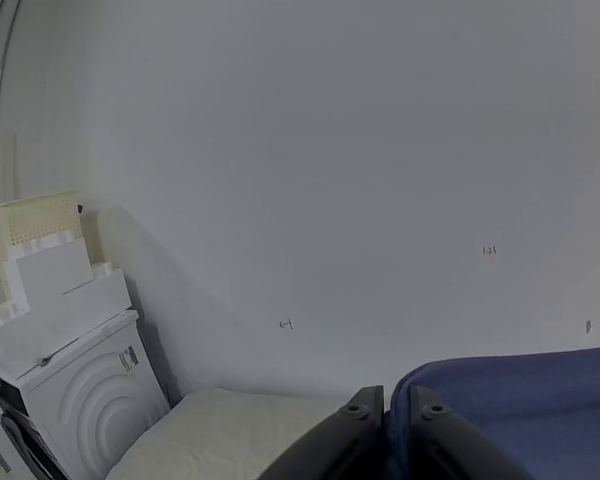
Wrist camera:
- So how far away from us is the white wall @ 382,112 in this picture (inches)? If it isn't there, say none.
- 31.4 inches
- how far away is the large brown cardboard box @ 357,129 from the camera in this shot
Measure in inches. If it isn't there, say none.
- none
